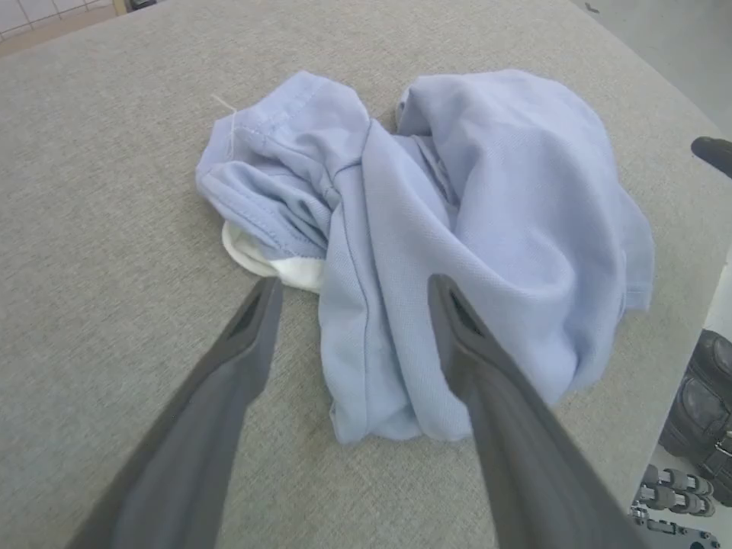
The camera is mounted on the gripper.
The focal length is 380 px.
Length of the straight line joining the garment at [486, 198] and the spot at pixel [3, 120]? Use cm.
27.1
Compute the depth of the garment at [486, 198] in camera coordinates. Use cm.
20.5
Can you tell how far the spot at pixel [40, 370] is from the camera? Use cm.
14.8
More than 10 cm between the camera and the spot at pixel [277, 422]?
yes
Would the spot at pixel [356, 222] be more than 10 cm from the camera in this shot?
yes
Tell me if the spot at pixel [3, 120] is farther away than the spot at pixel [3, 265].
yes
